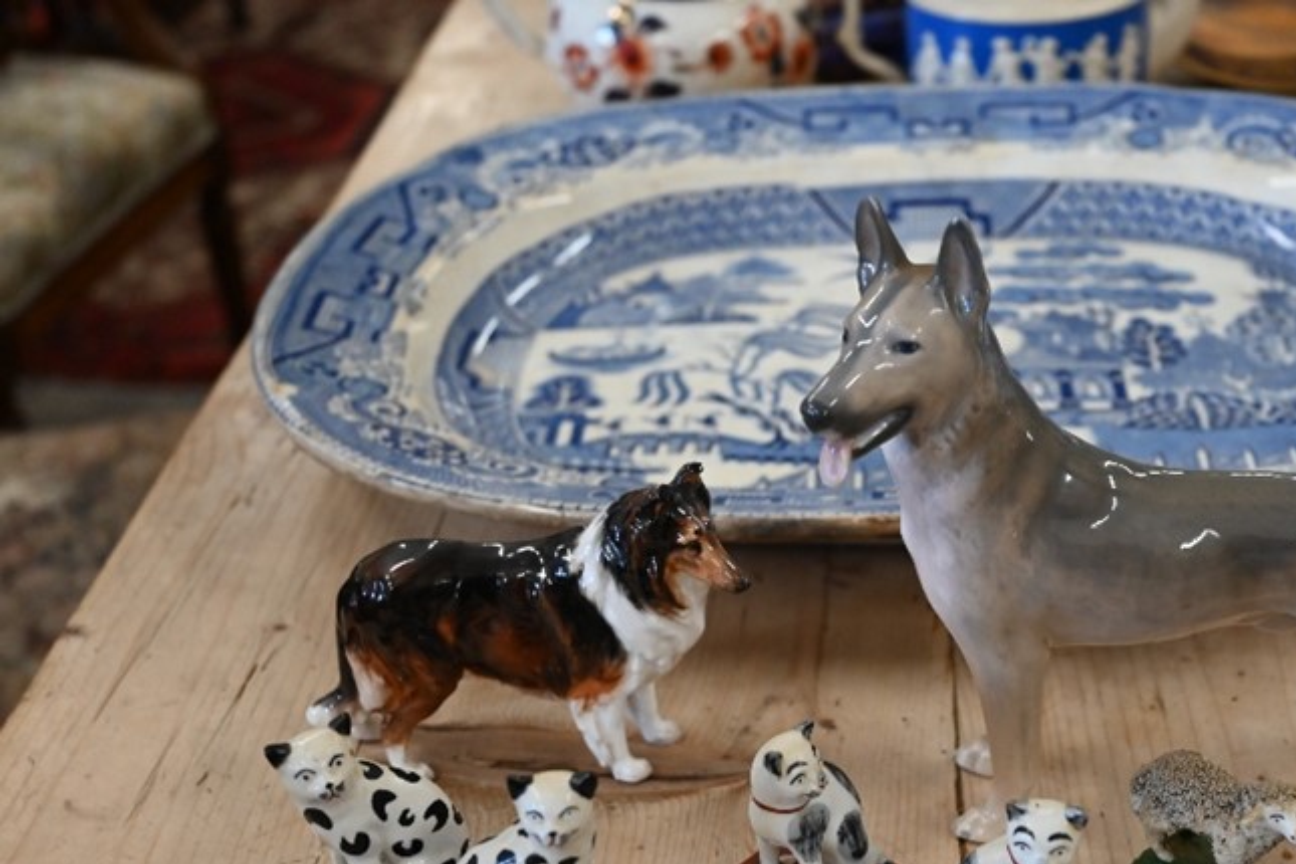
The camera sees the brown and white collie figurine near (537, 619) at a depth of 0.750 m.
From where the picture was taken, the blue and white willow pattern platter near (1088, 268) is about 1.042 m away.
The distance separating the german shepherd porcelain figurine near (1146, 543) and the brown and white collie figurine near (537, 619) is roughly 0.168 m.
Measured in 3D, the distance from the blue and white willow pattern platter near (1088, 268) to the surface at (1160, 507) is 0.349 m.
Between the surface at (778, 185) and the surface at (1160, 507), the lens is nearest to the surface at (1160, 507).
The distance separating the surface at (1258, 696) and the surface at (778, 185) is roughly 0.362 m.
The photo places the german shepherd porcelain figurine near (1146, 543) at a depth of 0.707 m.
